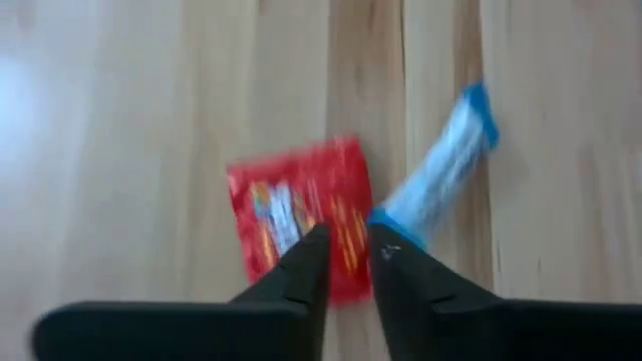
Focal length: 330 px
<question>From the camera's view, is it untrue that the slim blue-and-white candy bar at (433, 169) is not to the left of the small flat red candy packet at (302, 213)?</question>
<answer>no</answer>
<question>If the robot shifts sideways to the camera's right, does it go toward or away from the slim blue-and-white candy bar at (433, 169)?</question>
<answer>toward</answer>
